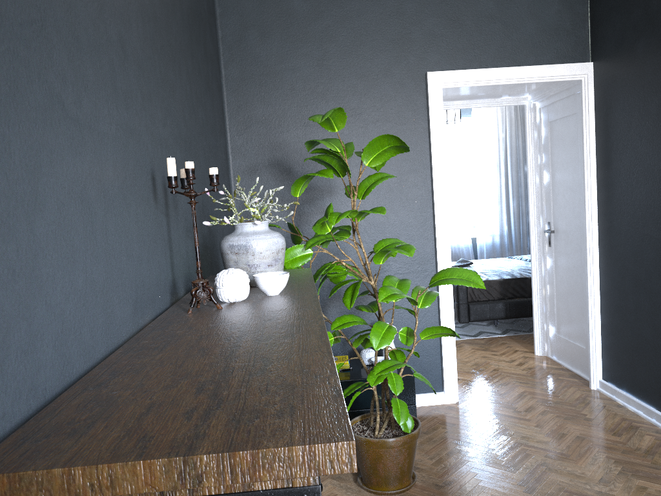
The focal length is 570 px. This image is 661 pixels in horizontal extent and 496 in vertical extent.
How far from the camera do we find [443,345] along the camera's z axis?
3974 mm

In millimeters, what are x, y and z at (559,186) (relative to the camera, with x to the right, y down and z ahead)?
(1825, -565, 4565)

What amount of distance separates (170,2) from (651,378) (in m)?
3.35

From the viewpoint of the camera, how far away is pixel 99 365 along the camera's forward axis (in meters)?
1.10

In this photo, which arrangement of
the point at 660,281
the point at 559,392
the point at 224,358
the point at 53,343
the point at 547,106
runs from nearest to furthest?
the point at 53,343
the point at 224,358
the point at 660,281
the point at 559,392
the point at 547,106

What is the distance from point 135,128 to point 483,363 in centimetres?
400

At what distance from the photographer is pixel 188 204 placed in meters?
2.27

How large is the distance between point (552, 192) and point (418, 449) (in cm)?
252

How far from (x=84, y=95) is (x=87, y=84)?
39mm

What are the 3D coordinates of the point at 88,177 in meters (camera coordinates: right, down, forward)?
(-0.50, -0.16, 1.18)

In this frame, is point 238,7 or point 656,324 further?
point 238,7

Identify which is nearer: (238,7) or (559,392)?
(238,7)

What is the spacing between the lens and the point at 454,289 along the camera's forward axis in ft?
19.3

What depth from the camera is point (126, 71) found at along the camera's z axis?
1.53 m

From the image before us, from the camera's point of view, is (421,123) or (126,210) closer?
(126,210)

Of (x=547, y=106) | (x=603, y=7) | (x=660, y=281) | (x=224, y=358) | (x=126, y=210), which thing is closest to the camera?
(x=224, y=358)

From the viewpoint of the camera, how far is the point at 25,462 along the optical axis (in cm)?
67

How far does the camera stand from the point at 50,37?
3.43ft

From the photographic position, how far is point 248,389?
88 cm

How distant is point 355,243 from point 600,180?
2.03 metres

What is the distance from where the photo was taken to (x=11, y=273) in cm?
84

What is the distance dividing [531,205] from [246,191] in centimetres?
254

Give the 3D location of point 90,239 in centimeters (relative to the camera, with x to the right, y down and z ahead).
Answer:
(-49, -4, 117)
